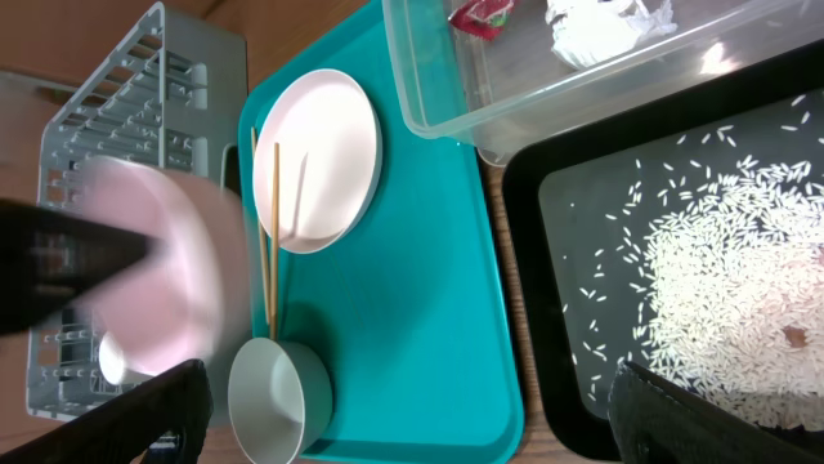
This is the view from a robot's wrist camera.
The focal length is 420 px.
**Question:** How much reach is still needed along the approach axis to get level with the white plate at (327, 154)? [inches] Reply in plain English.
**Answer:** Counting only the direction the gripper points, the white plate at (327, 154) is ahead of the jaw tips by 13.8 inches.

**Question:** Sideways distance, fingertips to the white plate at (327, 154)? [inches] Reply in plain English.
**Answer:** The side offset from the fingertips to the white plate at (327, 154) works out to 3.4 inches left.

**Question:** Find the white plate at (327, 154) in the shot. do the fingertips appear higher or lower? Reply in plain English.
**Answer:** The fingertips are lower in the shot.

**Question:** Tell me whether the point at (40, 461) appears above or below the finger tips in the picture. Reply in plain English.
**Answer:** In the picture, the point at (40, 461) is below the finger tips.

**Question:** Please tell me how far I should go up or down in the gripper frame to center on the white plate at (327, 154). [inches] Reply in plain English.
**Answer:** The gripper's vertical error to the white plate at (327, 154), expressed in its own frame, is 1.4 inches down.

